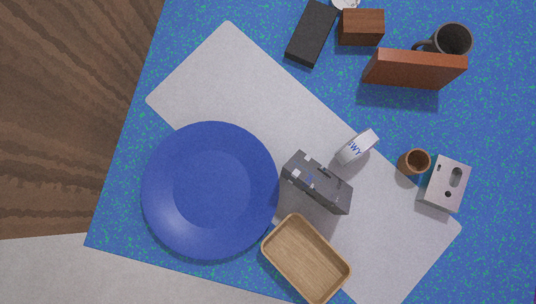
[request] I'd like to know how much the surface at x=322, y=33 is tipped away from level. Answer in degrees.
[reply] 0 deg
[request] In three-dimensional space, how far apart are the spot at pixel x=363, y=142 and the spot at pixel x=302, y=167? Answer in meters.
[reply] 0.118 m
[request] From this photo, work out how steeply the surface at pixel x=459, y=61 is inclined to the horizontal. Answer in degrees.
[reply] 0 deg
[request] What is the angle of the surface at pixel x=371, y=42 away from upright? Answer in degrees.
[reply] 0 deg
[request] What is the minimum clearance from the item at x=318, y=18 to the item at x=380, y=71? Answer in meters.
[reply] 0.096 m
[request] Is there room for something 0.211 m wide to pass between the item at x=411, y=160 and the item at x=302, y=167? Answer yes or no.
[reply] no
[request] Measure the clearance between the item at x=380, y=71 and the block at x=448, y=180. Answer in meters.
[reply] 0.141 m
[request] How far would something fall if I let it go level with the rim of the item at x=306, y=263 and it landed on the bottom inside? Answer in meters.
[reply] 0.034 m
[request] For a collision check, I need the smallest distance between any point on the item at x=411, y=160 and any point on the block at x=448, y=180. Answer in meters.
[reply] 0.011 m
